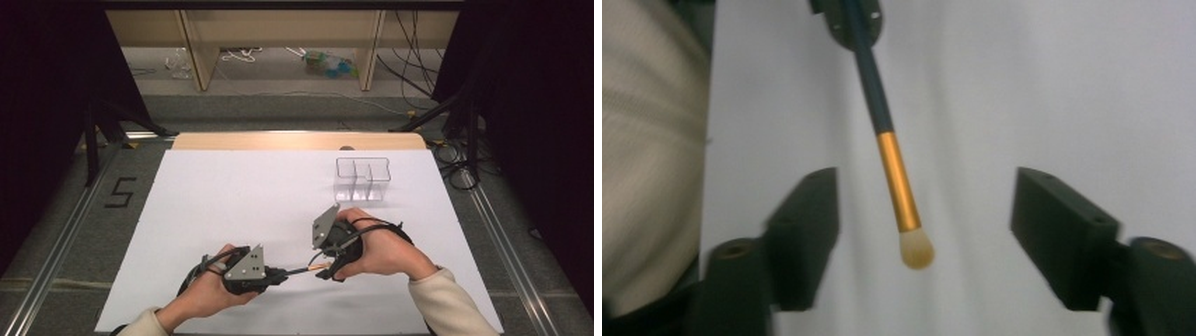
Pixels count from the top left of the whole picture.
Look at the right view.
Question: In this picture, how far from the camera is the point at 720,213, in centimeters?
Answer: 17.1 cm.

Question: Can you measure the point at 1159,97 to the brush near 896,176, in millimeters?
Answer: 192 mm

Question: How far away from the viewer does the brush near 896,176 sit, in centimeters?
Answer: That's 10.7 cm.

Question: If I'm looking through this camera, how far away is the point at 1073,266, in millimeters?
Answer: 71 mm or so.

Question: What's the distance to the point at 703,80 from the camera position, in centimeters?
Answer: That's 19.3 cm.

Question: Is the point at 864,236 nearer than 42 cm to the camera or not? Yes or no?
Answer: yes

